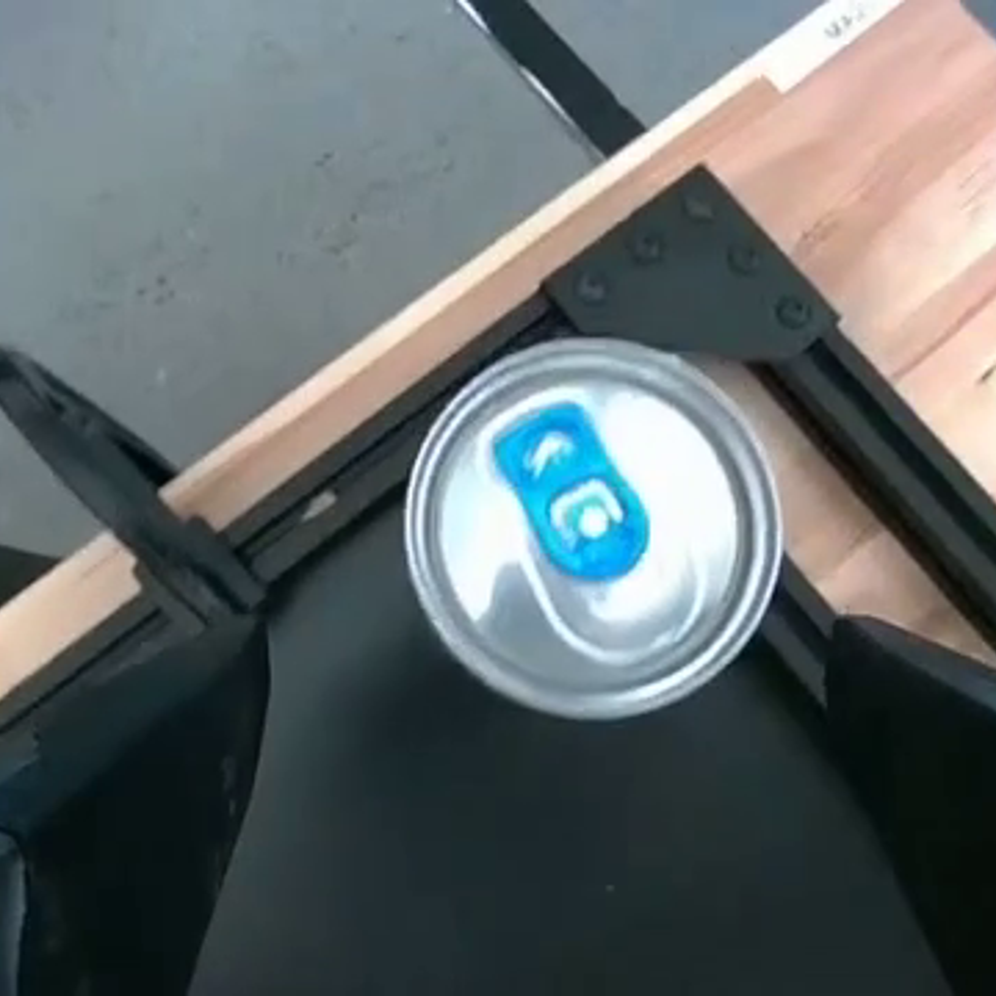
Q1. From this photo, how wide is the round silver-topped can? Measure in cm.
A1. 5.3 cm

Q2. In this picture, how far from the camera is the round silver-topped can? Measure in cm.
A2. 12.4 cm

